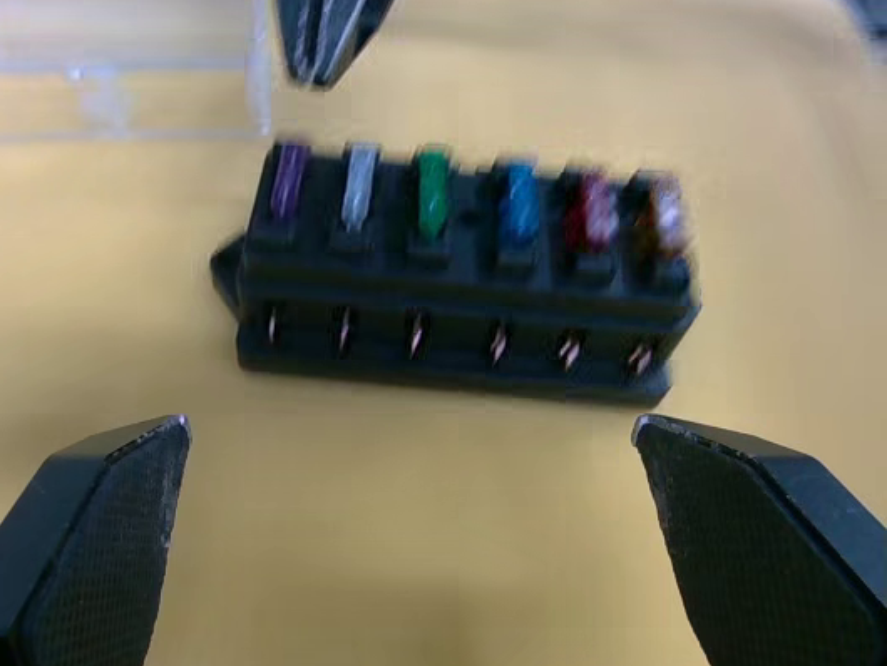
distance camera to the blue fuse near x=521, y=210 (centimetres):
13.0
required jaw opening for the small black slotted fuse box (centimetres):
4.6
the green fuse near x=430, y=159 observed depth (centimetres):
13.6
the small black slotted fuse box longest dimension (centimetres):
10.2
